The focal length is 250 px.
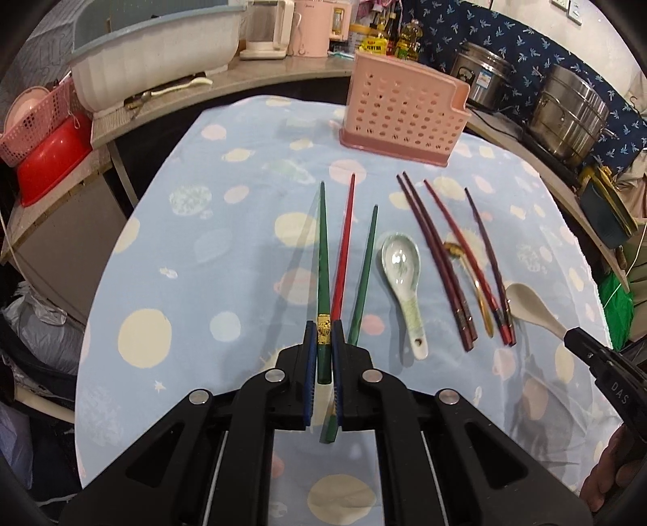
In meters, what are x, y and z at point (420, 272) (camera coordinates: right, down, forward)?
(0.096, 0.010, 0.234)

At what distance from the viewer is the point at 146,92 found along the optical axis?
317 millimetres

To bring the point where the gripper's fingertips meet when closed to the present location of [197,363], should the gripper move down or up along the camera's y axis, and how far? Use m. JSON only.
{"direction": "down", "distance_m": 0.042}

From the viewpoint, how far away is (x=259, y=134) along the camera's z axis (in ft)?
1.104

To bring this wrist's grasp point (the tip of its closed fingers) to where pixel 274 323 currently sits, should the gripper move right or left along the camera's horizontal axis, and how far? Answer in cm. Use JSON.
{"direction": "left", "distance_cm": 3.8}

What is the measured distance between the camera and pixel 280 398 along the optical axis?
0.068 meters

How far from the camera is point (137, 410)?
12.4cm

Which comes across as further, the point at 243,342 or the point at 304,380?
the point at 243,342

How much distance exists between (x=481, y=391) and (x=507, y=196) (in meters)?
0.347

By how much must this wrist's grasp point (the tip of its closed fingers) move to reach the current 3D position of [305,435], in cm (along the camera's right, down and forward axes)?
(-1.2, 8.5, 1.1)

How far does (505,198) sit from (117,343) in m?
0.559

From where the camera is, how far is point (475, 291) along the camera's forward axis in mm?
228

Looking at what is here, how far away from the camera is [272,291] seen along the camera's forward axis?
20.4 centimetres

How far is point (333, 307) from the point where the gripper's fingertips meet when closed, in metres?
0.070

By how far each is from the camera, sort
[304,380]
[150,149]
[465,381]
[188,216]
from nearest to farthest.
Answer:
[304,380] < [465,381] < [188,216] < [150,149]

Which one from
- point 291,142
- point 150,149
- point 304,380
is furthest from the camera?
point 150,149

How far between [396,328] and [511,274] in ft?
0.617

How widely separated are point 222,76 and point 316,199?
1.371 feet

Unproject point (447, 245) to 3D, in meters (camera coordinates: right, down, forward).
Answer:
(0.140, -0.020, 0.258)

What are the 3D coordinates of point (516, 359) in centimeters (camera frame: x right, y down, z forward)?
(20.0, 10.0, 18.5)

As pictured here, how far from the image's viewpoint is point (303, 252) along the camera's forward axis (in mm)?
230

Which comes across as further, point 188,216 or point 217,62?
point 217,62

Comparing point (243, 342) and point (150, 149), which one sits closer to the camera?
point (243, 342)

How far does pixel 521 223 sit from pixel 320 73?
1.770 ft

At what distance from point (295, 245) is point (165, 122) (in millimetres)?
379

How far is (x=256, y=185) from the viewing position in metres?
0.272

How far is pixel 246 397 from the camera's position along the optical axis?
0.060 metres
